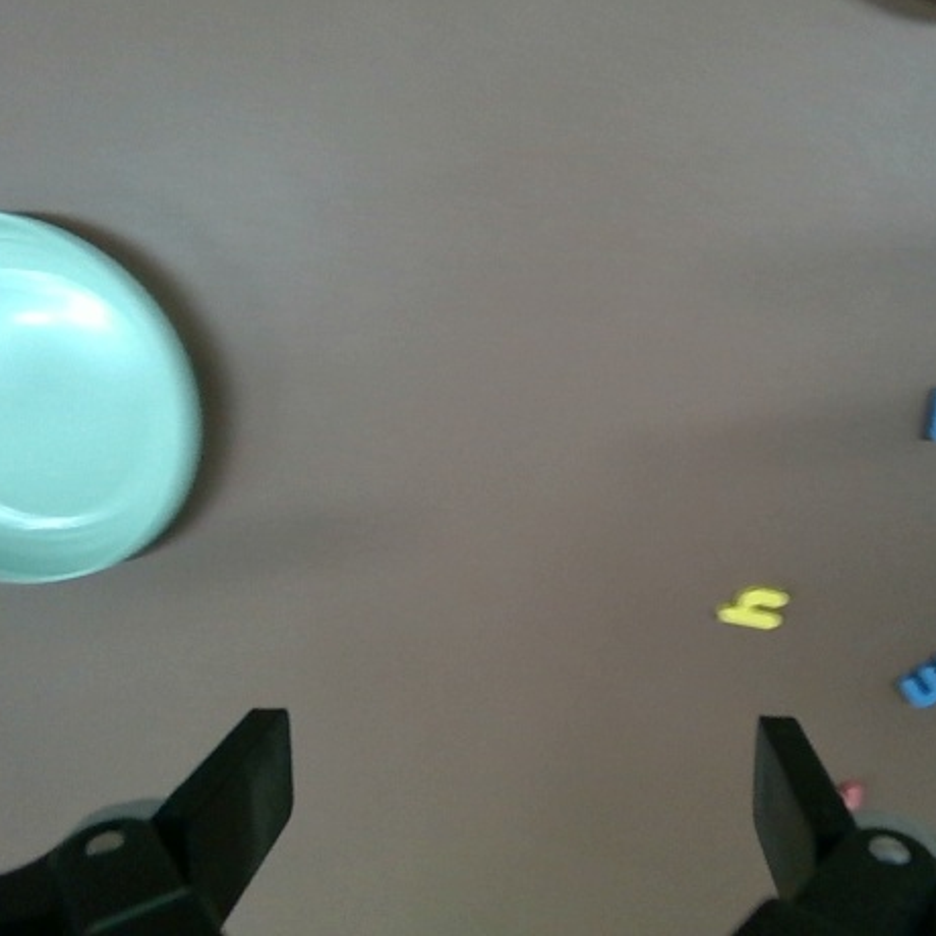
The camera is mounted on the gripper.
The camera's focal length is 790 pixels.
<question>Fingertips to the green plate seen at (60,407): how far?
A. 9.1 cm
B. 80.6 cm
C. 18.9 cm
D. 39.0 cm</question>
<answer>D. 39.0 cm</answer>
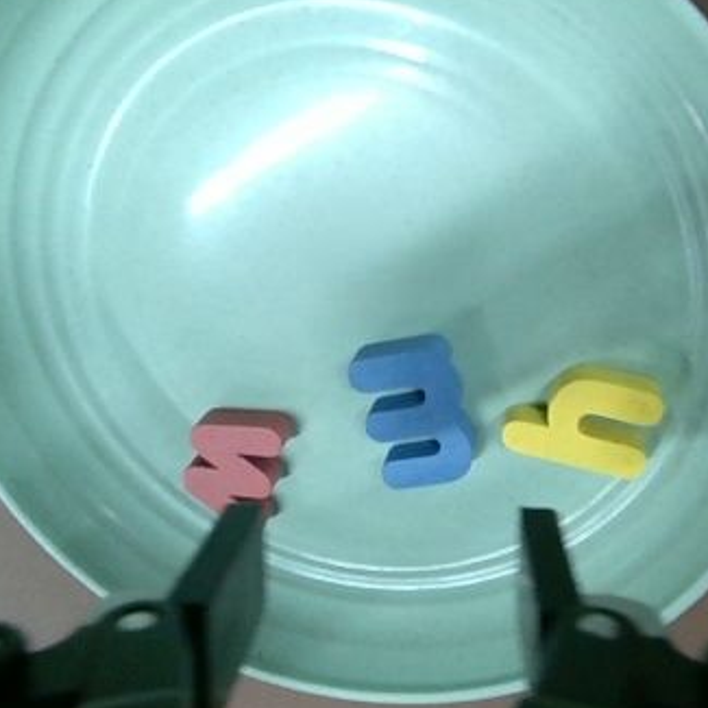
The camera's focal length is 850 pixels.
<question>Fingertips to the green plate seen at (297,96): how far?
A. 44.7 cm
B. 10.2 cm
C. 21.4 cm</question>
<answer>B. 10.2 cm</answer>
